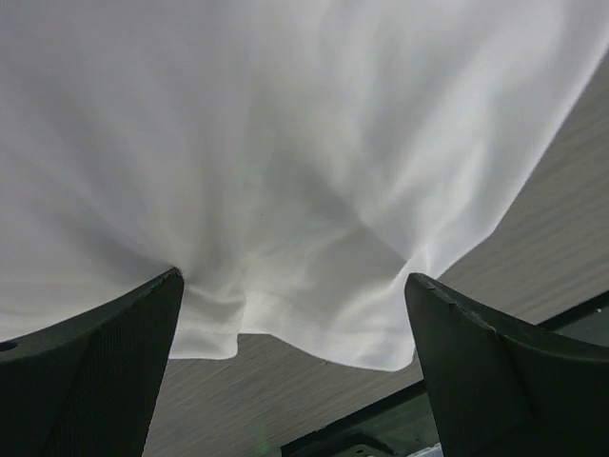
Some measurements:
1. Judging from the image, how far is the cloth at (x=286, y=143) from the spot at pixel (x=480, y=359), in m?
Looks like 0.086 meters.
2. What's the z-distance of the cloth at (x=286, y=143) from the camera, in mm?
Somewhere near 127 millimeters.
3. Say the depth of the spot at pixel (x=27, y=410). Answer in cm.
6.3 centimeters, roughly.
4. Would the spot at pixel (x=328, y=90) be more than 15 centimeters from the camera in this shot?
nope
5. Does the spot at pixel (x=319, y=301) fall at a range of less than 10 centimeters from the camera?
nope
